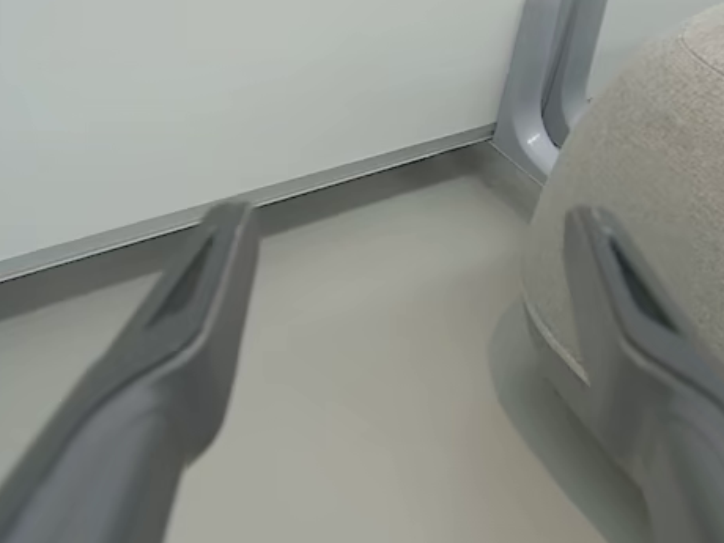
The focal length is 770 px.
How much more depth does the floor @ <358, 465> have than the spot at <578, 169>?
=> 106 millimeters
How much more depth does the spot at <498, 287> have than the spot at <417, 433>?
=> 124 millimeters
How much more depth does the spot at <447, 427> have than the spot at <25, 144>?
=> 86 millimeters
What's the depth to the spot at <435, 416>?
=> 612 millimeters
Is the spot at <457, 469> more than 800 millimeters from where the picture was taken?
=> No
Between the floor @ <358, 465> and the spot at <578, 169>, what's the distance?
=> 268 millimeters
